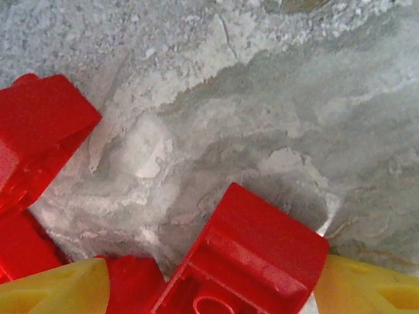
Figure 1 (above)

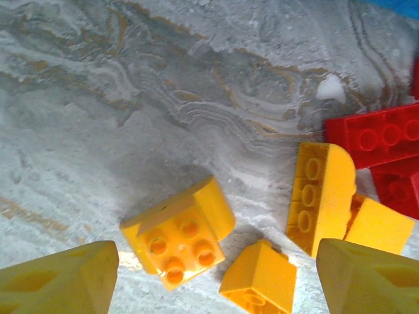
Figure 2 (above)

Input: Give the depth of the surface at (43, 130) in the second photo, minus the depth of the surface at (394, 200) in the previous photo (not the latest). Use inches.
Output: 2.5 inches.
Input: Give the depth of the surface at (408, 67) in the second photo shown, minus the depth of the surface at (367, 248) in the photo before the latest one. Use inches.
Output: 3.5 inches.
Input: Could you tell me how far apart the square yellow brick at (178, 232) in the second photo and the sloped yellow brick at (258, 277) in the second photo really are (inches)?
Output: 2.3 inches.
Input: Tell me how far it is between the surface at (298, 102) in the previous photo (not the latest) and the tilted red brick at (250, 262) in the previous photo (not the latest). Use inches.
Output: 1.7 inches.
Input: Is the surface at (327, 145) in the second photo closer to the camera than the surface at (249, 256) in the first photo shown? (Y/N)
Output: N.
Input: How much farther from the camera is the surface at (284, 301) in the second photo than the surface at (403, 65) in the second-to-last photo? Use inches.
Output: 3.2 inches.
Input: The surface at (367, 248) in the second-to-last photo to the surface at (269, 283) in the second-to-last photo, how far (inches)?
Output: 1.2 inches.
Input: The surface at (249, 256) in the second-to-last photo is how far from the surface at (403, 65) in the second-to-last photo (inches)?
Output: 2.2 inches.
